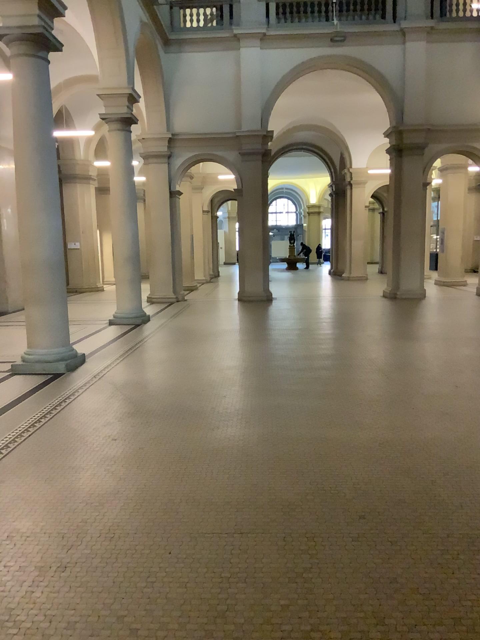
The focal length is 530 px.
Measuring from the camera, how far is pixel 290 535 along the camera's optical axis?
2.86 meters

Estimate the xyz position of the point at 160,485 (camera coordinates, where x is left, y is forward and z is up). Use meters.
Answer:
(0.52, 3.51, -1.14)

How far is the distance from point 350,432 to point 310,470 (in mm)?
841

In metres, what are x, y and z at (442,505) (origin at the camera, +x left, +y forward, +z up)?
(-1.21, 3.16, -1.14)

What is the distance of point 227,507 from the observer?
3.19 metres

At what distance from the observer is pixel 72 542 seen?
2.84 m

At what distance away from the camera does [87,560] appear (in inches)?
106

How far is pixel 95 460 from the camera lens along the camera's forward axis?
3953mm

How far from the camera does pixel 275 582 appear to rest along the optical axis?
2.46 meters

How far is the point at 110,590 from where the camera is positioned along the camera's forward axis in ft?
8.03

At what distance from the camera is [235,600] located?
235 cm

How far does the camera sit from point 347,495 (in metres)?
3.31

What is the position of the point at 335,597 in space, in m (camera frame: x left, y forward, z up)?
(-0.43, 2.36, -1.26)

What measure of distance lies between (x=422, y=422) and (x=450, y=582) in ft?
7.38

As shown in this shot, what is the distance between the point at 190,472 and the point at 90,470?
721 mm
